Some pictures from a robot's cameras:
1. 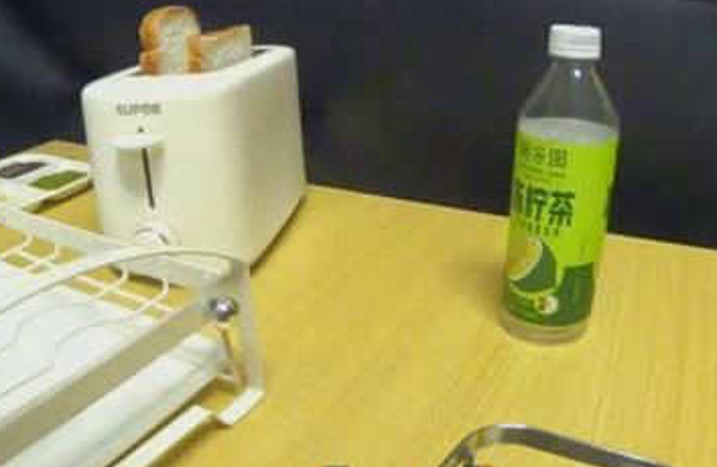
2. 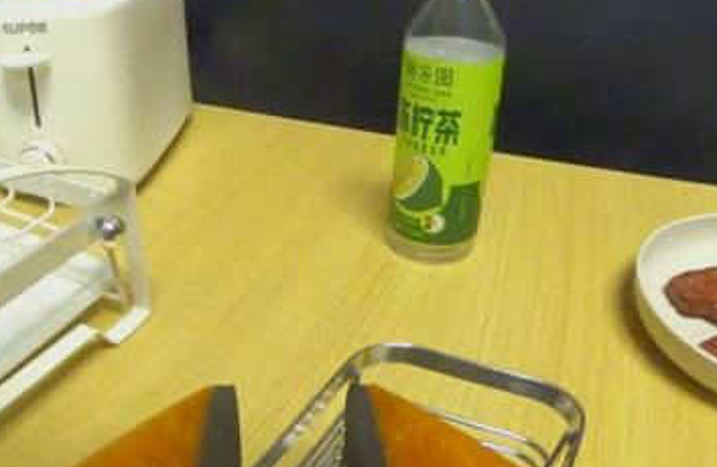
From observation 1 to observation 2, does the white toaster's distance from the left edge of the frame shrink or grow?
shrink

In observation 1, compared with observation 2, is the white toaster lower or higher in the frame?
lower

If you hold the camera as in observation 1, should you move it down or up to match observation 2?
down

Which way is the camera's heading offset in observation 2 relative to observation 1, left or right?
right

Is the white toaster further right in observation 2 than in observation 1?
no

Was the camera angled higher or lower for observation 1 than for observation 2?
higher

